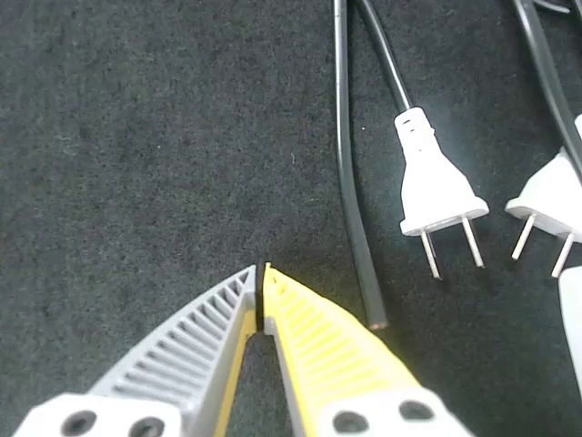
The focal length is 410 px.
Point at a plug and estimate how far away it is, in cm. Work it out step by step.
Position in the image: (439, 199)
Endpoints: (405, 215), (464, 175)
Size in the image = sqrt((464 - 405)**2 + (215 - 175)**2) = 71 px
Real size ~ 2.1 cm
Depth = focal length * real size / size in the image = 410 * 2.1 / 71 = 12.1 cm
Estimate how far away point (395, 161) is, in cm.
13.9
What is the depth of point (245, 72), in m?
0.14
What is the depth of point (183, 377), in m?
0.08
